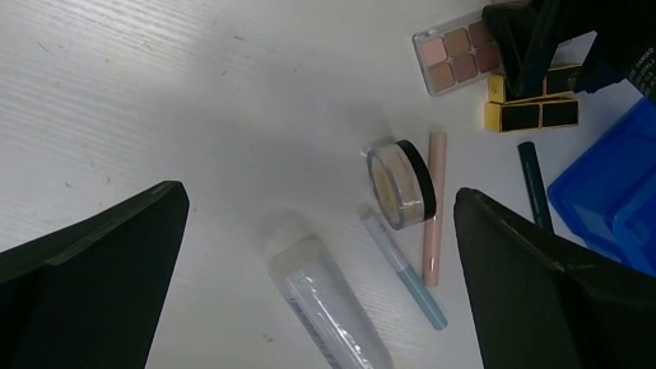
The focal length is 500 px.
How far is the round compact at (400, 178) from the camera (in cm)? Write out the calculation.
Physical size ~ 6.0 cm
Opposite edges: (388, 143), (415, 223)
Apparent size = sqrt((415 - 388)**2 + (223 - 143)**2) = 84 px
Distance = focal length * physical size / apparent size = 500 * 6.0 / 84 = 35.7 cm
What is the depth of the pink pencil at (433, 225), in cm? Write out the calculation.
Physical size ~ 13.0 cm
Opposite edges: (430, 285), (438, 132)
Apparent size = sqrt((438 - 430)**2 + (285 - 132)**2) = 153 px
Distance = focal length * physical size / apparent size = 500 * 13.0 / 153 = 42.5 cm
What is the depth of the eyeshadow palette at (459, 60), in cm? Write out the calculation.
Physical size ~ 5.0 cm
Opposite edges: (447, 23), (467, 83)
Apparent size = sqrt((467 - 447)**2 + (83 - 23)**2) = 63 px
Distance = focal length * physical size / apparent size = 500 * 5.0 / 63 = 39.7 cm
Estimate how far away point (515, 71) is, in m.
0.347
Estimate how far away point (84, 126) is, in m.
0.337
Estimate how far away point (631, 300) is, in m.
0.066
